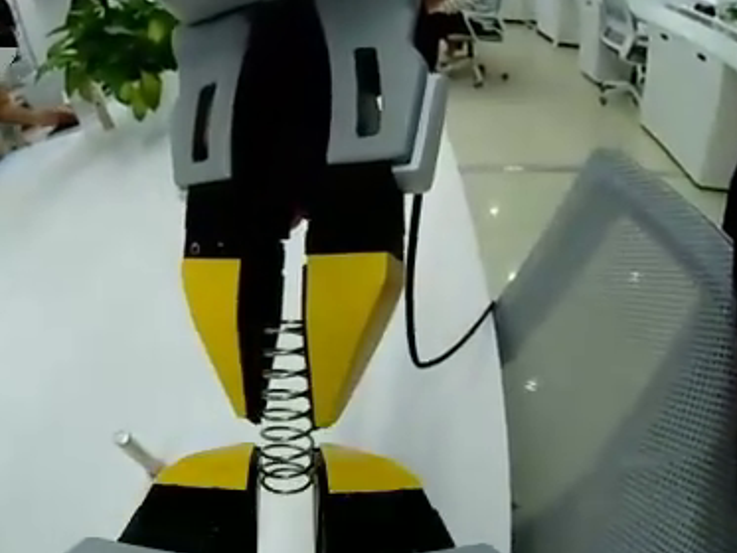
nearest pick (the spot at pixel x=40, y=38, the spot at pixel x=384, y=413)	The spot at pixel x=384, y=413.
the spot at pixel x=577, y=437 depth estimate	246mm.
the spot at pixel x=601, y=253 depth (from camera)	258mm.
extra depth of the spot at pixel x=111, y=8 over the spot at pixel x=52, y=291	120mm.
